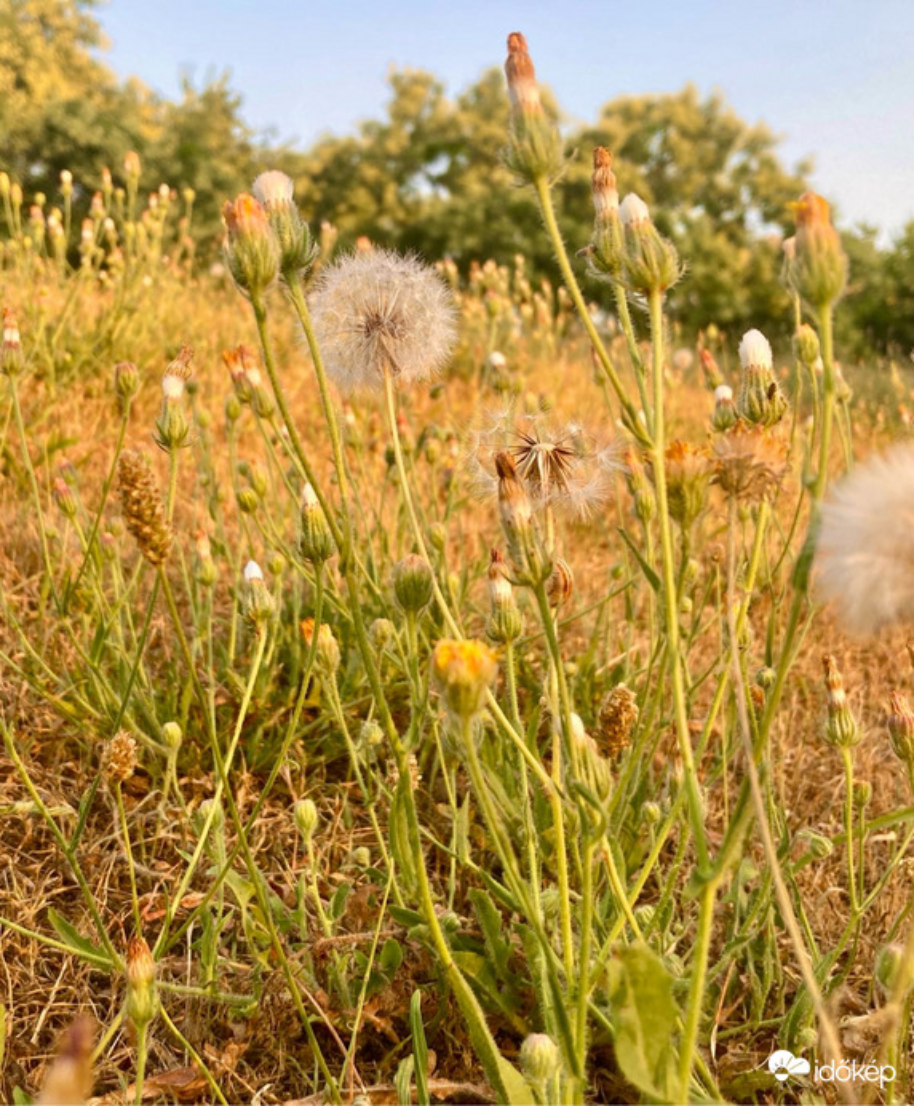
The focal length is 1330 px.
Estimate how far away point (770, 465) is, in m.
0.244
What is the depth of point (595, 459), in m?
0.335
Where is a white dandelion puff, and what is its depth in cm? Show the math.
Pixel: (544, 461)
Edge pixels: (468, 441), (611, 478)
Apparent size = √((611 - 468)² + (478 - 441)²) = 148 px
Physical size ≈ 3.6 cm
Depth = focal length × physical size / apparent size = 1330 × 3.6 / 148 = 32.4 cm
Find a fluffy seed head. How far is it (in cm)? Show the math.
Pixel: (382, 320)
Edge pixels: (310, 301), (454, 339)
Apparent size = √((454 - 310)² + (339 - 301)²) = 149 px
Physical size ≈ 3.9 cm
Depth = focal length × physical size / apparent size = 1330 × 3.9 / 149 = 34.8 cm
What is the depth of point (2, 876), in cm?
37.8
